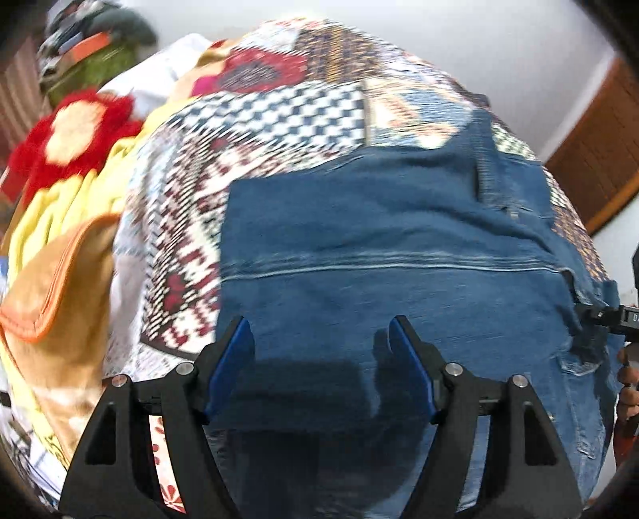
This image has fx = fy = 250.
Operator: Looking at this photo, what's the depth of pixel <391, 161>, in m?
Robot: approx. 0.193 m
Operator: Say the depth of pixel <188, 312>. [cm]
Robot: approx. 16.6 cm
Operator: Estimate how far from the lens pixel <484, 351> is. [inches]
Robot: approx. 5.3 in
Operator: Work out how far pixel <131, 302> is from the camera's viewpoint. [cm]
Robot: approx. 16.5 cm
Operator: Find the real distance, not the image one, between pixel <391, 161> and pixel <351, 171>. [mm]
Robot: approx. 37 mm
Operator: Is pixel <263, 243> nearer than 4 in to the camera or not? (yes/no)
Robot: no
